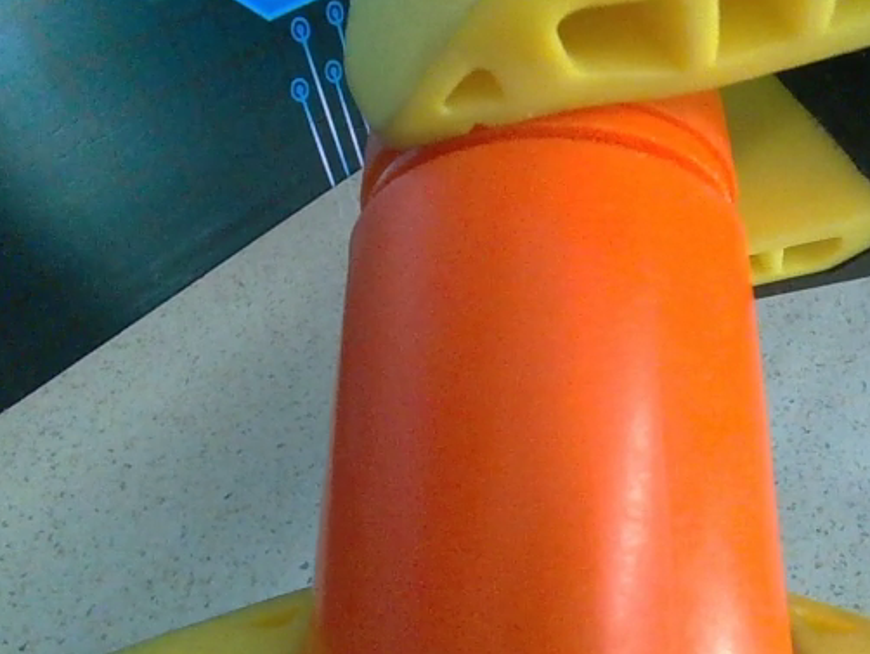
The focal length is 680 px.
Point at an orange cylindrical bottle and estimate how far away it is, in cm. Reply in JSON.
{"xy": [555, 604], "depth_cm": 5.4}
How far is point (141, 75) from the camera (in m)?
0.431
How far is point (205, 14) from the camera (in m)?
0.451
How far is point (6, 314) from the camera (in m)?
0.414
